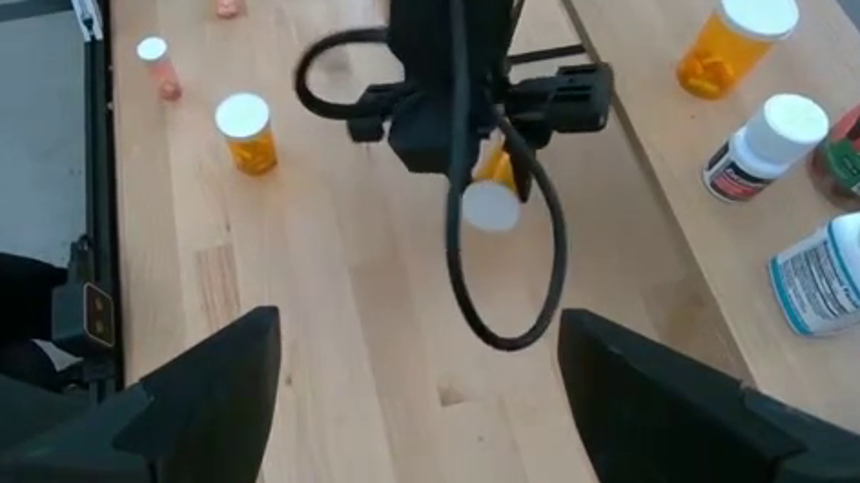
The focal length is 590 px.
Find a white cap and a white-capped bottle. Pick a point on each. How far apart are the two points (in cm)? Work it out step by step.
White cap: at (758, 4), depth: about 35.6 cm
White-capped bottle: at (782, 132), depth: about 31.7 cm
Difference in the image plane: about 8.5 cm
Depth difference = 35.6 - 31.7 = 3.9 cm
Total distance = sqrt(difference in the image plane^2 + depth difference^2) = sqrt(8.5^2 + 3.9^2) = 9.4 cm
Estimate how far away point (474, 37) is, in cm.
29.8
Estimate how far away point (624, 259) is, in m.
0.511
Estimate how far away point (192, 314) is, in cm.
48.8
